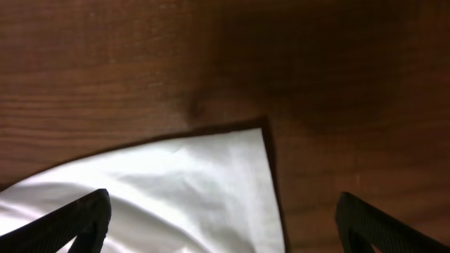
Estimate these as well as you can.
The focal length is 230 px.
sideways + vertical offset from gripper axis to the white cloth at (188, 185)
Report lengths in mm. 23 millimeters to the left; 26 millimeters down
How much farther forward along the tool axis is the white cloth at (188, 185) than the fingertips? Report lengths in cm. 4.6 centimeters
